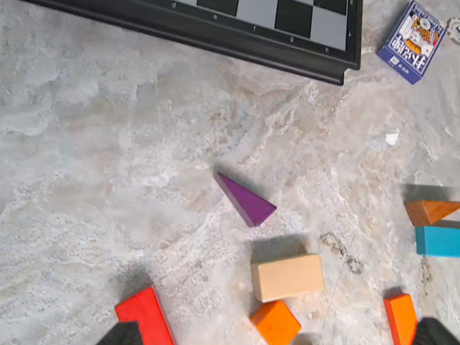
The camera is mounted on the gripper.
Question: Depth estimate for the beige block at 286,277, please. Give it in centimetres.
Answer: Roughly 29.7 cm

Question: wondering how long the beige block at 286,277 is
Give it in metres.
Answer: Roughly 0.063 m

